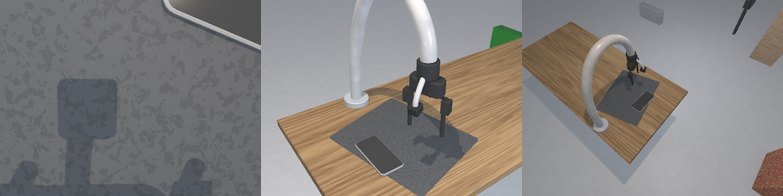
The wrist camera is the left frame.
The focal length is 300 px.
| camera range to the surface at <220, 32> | 6.7 inches. |
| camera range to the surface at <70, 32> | 7.0 inches. |
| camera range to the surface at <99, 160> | 7.6 inches. |
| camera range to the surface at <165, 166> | 7.6 inches. |
